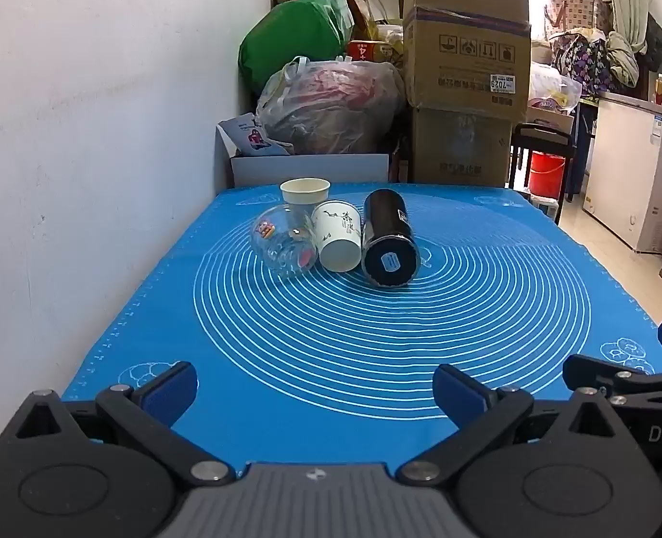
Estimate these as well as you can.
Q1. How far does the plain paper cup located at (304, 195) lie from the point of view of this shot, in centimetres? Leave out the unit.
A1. 46.3

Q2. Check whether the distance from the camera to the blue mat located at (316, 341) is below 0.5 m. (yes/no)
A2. Yes

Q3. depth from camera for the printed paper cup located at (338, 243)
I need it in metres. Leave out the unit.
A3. 0.415

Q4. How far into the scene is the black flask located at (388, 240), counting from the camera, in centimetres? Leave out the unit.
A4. 38.2

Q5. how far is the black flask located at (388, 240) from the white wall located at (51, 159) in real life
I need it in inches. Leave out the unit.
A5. 14.6

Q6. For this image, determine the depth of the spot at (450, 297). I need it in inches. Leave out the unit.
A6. 15.4

